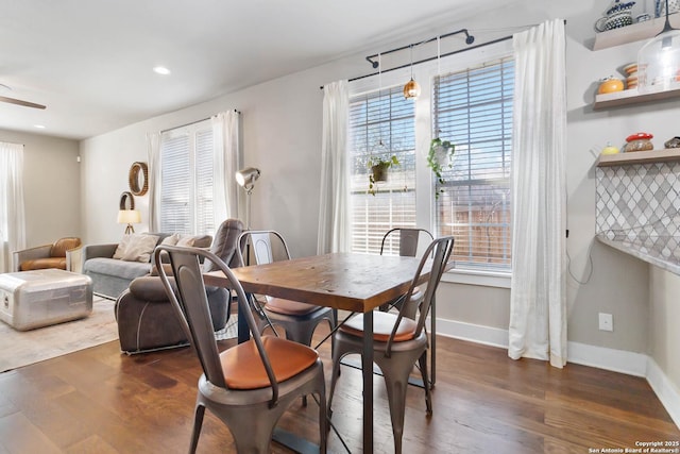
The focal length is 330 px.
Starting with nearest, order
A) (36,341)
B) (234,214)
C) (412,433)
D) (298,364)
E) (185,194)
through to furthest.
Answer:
(298,364) < (412,433) < (36,341) < (234,214) < (185,194)

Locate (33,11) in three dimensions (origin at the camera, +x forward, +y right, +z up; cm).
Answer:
(267, -245, 172)

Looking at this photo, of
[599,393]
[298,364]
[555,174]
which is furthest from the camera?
[555,174]

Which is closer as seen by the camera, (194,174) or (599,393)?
(599,393)

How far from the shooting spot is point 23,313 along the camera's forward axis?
3.11 metres

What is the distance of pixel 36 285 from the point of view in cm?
316

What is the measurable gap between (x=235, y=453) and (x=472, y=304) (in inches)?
83.3

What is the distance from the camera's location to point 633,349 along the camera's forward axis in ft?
7.40

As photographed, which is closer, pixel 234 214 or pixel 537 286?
pixel 537 286

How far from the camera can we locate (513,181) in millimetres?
2578

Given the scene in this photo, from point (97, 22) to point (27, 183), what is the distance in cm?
514

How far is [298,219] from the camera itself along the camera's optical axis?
12.8 feet

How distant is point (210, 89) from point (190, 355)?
133 inches

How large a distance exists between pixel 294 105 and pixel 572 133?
2.76 meters

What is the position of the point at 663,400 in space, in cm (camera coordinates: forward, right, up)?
(186, 180, -97)

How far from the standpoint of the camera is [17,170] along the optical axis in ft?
19.8

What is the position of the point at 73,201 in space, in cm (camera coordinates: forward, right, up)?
(688, -548, 52)

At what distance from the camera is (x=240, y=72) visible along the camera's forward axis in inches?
153

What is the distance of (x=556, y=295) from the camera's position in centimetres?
238

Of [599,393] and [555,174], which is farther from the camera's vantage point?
[555,174]

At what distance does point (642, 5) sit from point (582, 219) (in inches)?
57.0

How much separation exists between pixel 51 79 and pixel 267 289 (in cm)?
455

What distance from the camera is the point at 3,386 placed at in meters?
2.10
